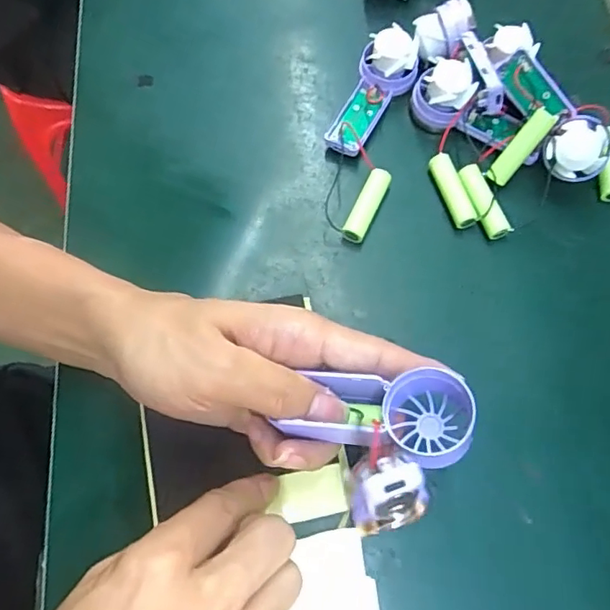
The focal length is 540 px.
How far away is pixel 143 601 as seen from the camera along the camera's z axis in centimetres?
20.5

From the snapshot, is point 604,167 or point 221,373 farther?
point 604,167

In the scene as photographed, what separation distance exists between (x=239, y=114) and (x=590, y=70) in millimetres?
256

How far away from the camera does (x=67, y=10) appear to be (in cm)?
57.2

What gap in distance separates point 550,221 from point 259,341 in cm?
22.1

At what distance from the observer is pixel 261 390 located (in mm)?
236

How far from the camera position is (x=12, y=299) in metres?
0.28

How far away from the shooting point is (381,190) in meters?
0.36

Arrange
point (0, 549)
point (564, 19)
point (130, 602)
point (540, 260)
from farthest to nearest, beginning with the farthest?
point (564, 19) > point (540, 260) > point (0, 549) > point (130, 602)

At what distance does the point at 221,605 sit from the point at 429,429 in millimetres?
120

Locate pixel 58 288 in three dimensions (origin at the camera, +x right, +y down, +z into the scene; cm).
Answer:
(-12.3, -0.8, 27.1)

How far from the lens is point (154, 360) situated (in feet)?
0.78

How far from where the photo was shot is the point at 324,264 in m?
0.34

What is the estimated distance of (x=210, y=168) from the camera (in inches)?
14.68

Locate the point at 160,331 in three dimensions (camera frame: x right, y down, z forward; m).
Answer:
(-0.065, 0.012, 0.243)

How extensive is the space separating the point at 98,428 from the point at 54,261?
100mm

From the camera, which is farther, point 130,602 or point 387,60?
point 387,60

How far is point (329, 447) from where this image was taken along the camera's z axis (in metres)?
0.27

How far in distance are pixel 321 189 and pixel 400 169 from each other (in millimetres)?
57

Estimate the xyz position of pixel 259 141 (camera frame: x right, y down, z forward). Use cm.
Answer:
(-3.2, -11.5, 37.9)

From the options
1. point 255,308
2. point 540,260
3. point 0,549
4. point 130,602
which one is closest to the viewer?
point 130,602

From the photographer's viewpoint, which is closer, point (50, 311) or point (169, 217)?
point (50, 311)

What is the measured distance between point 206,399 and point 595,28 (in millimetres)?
399
